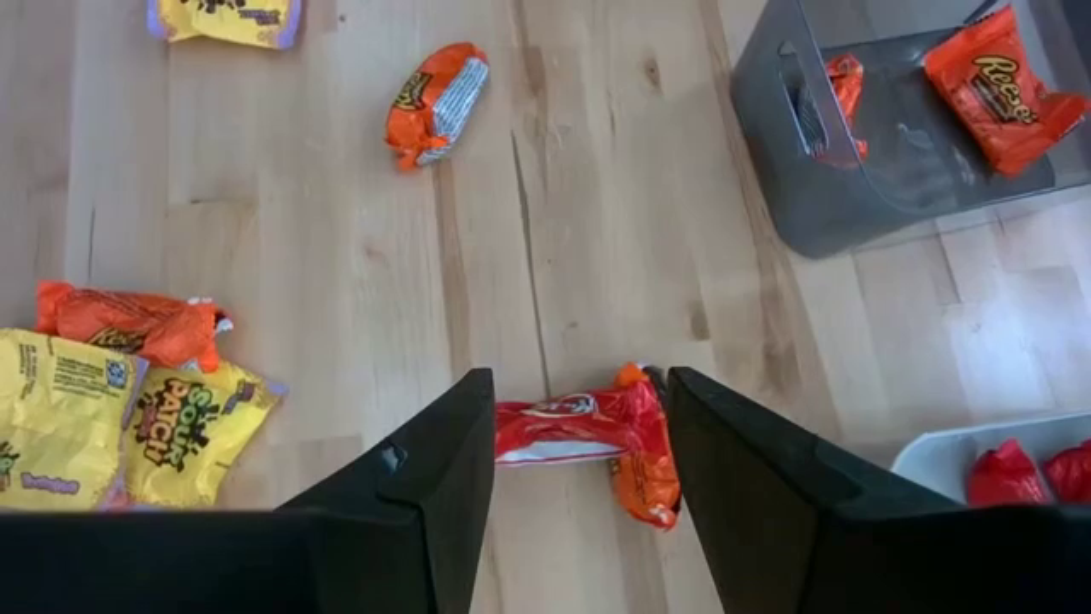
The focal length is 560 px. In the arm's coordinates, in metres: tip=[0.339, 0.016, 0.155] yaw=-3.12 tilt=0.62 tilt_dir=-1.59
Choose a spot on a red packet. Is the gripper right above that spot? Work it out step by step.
Red packet: pixel (575, 427)
Going straight down, the gripper lands at: (556, 426)
Offset right in the image ≈ 0.008 m
Offset up in the image ≈ 0.000 m
Image right, in the arm's axes = (cos(yaw), sin(yaw)) = (cos(-3.12), sin(-3.12)) = (-1.000, -0.022)
Image up, in the arm's axes = (-sin(yaw), cos(yaw)) = (0.022, -1.000)
Move = offset right × image right + offset up × image up = 0.008 × (-1.000, -0.022) + 0.000 × (0.022, -1.000) = (-0.008, 0.000) m
New position = tip + move = (0.339, 0.016) + (-0.008, 0.000) = (0.331, 0.016) m
Length of the move = √((-0.008)² + 0.000²) = 0.008 m
Lined up (within 0.02 m)? 0.008 < 0.02, so yes
